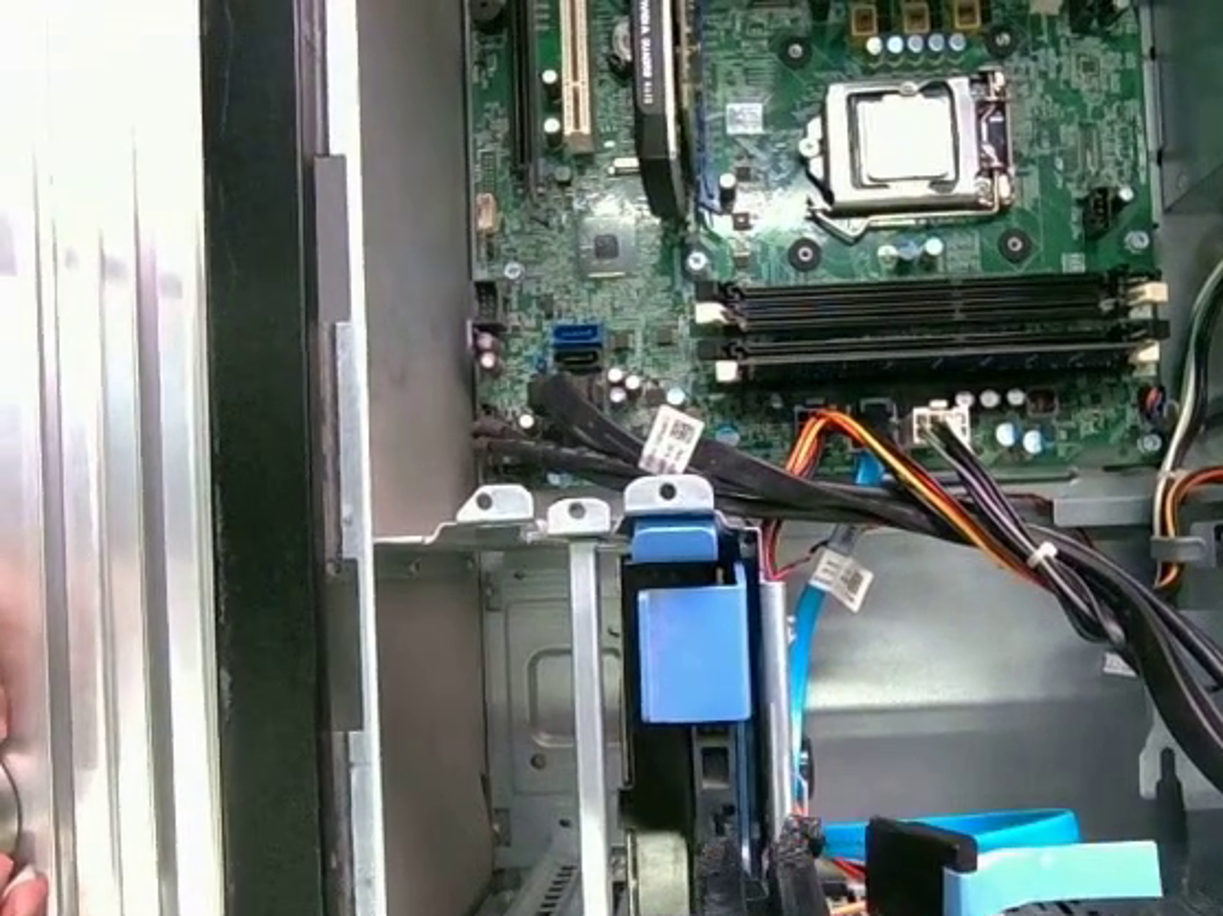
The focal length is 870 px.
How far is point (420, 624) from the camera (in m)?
0.253
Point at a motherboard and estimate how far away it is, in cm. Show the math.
Position in the image: (758, 214)
Endpoints: (473, 237), (1153, 237)
Size in pixels = 1153 - 473 = 680 px
Real size: about 24.2 cm
Distance from the camera = focal length * real size / size in pixels = 870 * 24.2 / 680 = 31.0 cm
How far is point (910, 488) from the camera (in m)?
0.259
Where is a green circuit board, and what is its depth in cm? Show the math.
Position in the image: (574, 251)
Endpoints: (475, 237), (1153, 237)
Size in pixels = 1153 - 475 = 678 px
Real size: about 24.2 cm
Distance from the camera = focal length * real size / size in pixels = 870 * 24.2 / 678 = 31.1 cm
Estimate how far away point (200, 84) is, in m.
0.156
